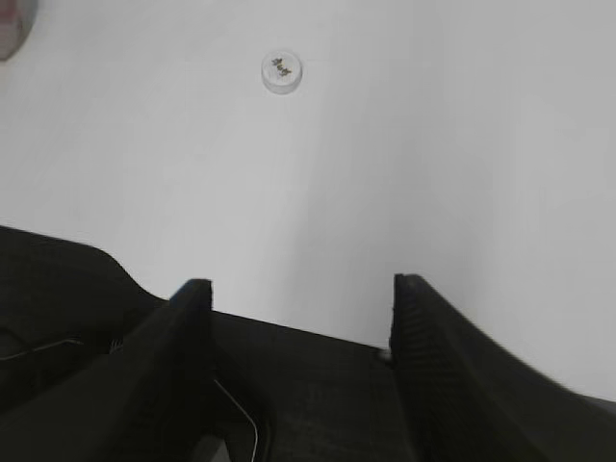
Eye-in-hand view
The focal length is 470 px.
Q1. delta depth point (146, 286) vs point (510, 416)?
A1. approximately 260 mm

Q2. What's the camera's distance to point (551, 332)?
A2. approximately 318 mm

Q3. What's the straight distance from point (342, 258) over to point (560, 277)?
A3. approximately 149 mm

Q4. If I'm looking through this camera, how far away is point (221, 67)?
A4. approximately 351 mm

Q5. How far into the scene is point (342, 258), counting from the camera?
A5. approximately 327 mm

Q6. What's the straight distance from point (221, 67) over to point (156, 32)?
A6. approximately 57 mm

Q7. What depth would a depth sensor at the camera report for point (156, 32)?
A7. approximately 356 mm

